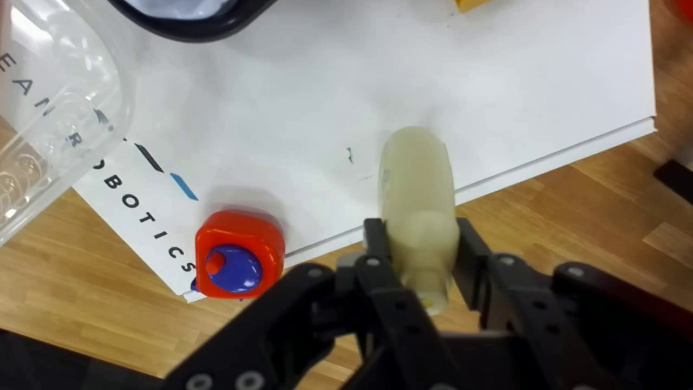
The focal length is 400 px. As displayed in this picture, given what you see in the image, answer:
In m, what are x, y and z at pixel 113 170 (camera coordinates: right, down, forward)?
(-0.137, -0.015, 0.235)

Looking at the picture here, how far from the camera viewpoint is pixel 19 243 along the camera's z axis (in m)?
0.41

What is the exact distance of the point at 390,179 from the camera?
178mm

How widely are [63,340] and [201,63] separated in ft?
1.54

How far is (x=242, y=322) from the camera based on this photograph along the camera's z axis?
98 mm

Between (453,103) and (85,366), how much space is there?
7.075 ft

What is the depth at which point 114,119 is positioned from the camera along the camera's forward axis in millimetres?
216

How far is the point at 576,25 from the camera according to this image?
19.5 cm

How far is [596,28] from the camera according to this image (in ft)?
0.64

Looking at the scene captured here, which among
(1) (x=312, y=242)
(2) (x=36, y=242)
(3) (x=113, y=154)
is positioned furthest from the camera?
(2) (x=36, y=242)

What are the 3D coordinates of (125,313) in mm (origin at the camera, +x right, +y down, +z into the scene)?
(-258, 137, 465)

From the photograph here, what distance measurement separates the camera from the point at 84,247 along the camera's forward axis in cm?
41.2

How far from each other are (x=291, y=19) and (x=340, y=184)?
97mm

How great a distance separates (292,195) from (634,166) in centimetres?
31.3

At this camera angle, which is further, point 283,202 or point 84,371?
point 84,371

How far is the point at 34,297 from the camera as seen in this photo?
0.46m

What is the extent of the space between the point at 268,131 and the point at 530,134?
0.487 feet

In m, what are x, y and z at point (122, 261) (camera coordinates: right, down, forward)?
(-0.237, 0.069, 0.421)

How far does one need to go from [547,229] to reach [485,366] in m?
0.35

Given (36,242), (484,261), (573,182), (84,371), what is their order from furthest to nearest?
(84,371), (36,242), (573,182), (484,261)

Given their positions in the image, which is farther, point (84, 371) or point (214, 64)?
point (84, 371)

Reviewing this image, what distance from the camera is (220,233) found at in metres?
0.23

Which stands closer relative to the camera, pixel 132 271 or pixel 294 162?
pixel 294 162
